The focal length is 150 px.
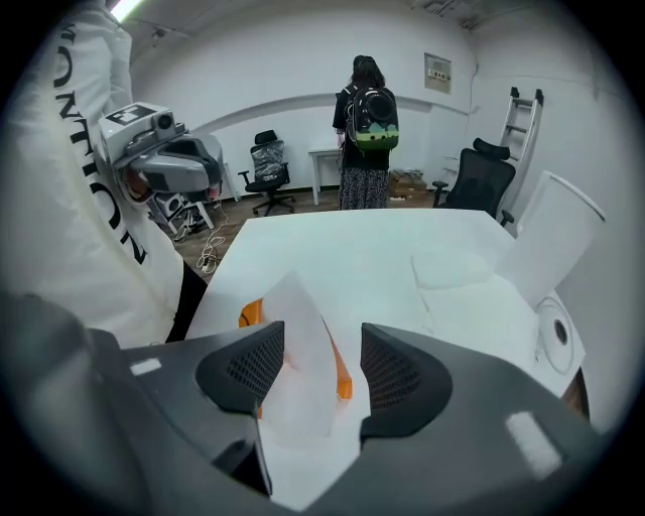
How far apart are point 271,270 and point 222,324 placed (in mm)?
140

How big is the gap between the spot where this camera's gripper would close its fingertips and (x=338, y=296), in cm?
15.0

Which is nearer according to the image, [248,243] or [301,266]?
[301,266]

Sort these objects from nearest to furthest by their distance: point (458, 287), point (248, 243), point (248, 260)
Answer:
point (458, 287)
point (248, 260)
point (248, 243)

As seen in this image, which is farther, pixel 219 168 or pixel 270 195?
pixel 270 195

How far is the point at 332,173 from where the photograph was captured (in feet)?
7.207

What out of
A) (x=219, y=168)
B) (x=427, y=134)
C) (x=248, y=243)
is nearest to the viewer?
(x=219, y=168)

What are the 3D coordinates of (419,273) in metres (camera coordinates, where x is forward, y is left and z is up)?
(0.262, -0.184, -0.038)

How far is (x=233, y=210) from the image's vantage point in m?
2.302

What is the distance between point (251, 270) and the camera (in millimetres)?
312

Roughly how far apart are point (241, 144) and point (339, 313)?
275.8 centimetres

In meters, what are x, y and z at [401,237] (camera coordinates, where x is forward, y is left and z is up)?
(0.341, -0.188, 0.040)

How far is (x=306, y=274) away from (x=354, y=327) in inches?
5.16

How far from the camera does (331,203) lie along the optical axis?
2097mm

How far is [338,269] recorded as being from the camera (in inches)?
11.54

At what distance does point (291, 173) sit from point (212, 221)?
1.509 metres

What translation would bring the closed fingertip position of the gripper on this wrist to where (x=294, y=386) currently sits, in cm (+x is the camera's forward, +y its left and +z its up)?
(5.5, 3.0, -12.2)

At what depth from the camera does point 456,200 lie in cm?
101.2

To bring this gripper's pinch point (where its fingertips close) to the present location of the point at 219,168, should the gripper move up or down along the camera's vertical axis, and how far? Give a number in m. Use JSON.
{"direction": "up", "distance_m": 0.132}

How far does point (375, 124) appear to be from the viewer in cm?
76.0

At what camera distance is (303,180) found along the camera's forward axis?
2.298m

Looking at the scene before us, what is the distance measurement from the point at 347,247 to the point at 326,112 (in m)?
2.263

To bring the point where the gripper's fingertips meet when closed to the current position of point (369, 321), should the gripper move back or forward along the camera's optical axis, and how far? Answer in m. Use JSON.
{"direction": "forward", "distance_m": 0.107}

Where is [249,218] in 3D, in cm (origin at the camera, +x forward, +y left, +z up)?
(204.4, 106.4, 51.7)

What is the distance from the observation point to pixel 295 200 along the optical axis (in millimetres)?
2260

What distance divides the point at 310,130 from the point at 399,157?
4.425 ft

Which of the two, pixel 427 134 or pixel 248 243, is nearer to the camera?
pixel 248 243
